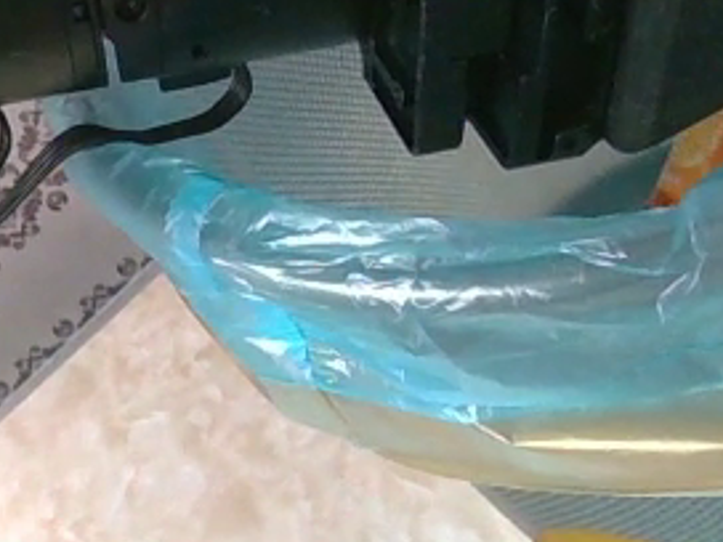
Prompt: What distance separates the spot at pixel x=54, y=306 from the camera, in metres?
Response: 0.674 metres.

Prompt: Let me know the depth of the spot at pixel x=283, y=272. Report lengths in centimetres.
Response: 18.8 centimetres.

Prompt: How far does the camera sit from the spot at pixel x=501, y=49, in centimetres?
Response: 19.8 centimetres.

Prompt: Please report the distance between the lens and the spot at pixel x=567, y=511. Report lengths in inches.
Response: 13.7 inches.

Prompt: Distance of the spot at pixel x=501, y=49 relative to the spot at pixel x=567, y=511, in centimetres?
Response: 19.2 centimetres.

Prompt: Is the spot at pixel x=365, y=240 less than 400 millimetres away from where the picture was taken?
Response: Yes.

